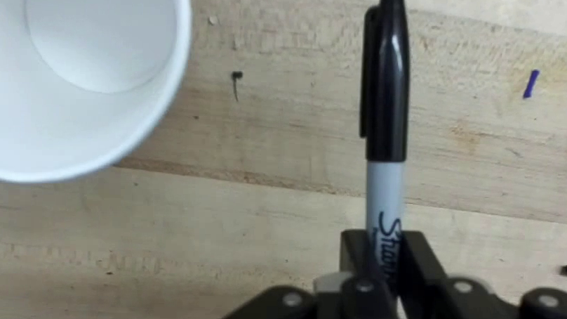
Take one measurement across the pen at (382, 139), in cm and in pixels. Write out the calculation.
True size ~ 1.2 cm
Edge pixels: (366, 139), (406, 141)
Size in pixels = sqrt((406 - 366)**2 + (141 - 139)**2) = 40 px
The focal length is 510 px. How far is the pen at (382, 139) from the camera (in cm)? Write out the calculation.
Depth = focal length * true size / size in pixels = 510 * 1.2 / 40 = 15.3 cm
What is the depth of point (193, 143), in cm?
24.7
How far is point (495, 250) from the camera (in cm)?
28.2
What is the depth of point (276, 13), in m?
0.232
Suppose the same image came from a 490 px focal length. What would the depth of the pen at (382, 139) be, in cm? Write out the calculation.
Depth = focal length * true size / size in pixels = 490 * 1.2 / 40 = 14.7 cm
